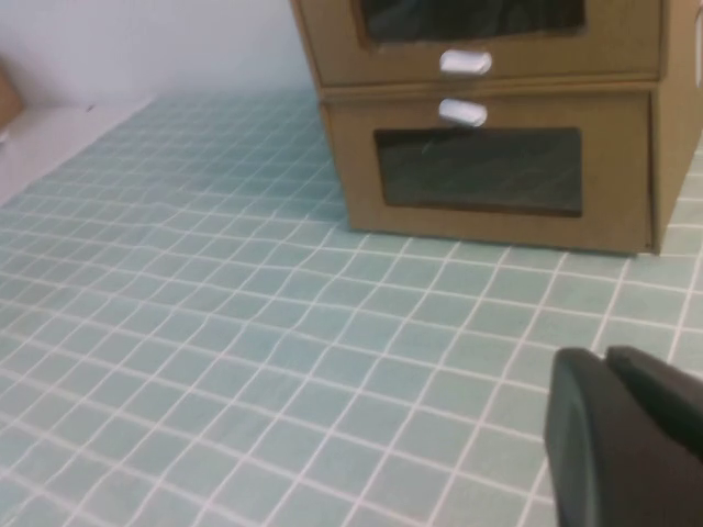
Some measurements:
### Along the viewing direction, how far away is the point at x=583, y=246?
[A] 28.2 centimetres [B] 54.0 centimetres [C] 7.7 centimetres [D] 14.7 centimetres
[B]

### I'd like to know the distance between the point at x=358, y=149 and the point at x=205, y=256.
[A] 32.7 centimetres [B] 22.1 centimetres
[B]

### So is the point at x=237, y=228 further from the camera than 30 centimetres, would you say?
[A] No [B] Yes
[B]

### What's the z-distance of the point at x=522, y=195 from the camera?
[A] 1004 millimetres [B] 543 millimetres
[B]

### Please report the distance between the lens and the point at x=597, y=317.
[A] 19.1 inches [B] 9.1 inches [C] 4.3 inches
[A]

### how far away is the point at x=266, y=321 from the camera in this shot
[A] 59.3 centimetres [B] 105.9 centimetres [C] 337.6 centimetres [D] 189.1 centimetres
[A]

